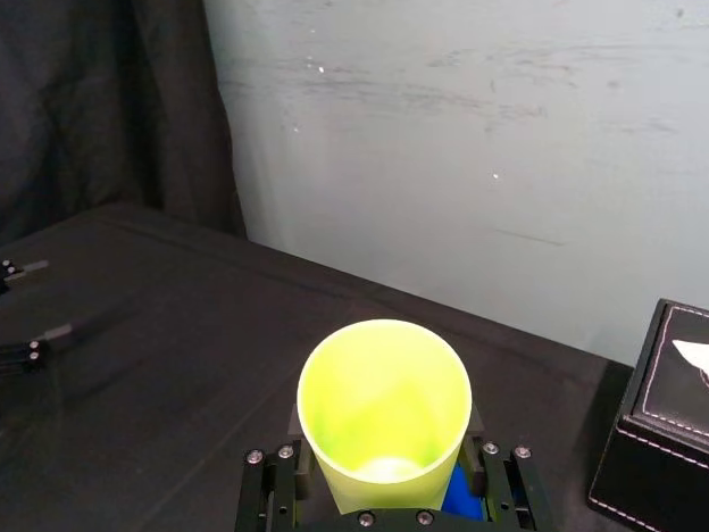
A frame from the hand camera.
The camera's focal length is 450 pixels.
From the lens, pixel <193, 503> is about 32.6 cm away.
The distance between the lens and pixel <648, 296> is 61.1 cm.
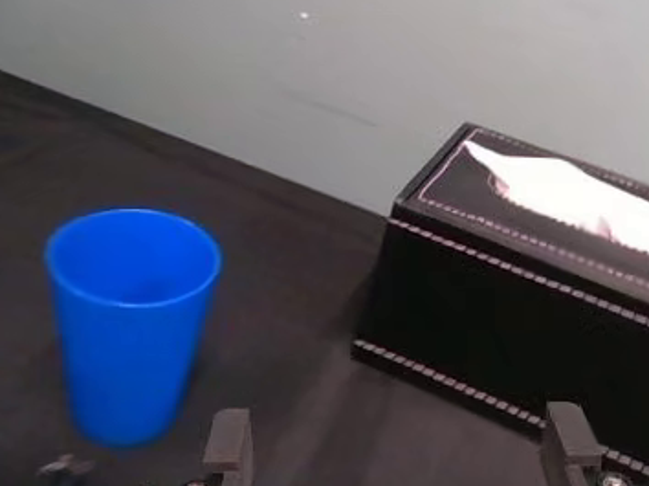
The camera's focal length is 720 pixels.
From the lens, pixel <629, 99> is about 64.3 cm away.
The distance between the lens and pixel <563, 94> is 66.6 cm.
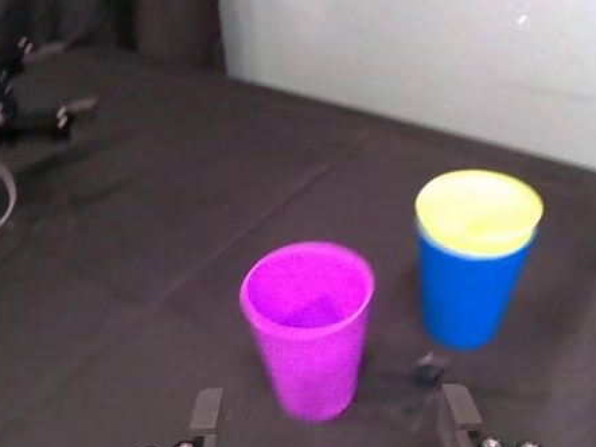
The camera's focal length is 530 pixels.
From the lens, pixel <398, 178> is about 48.4 cm away.
The distance between the lens and pixel <202, 8> is 88.4 cm.
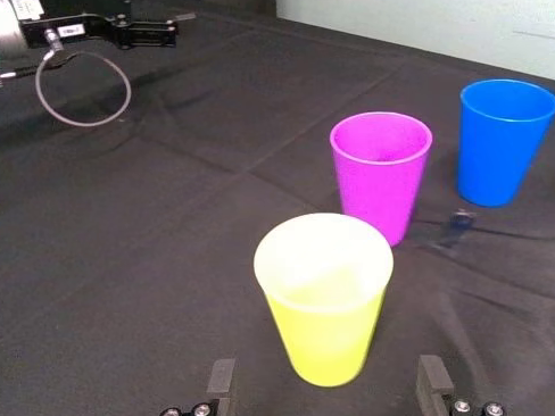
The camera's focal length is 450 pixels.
From the lens, pixel <230, 114> is about 50.3 cm away.
The distance between the lens and pixel <288, 156> is 42.7 cm.
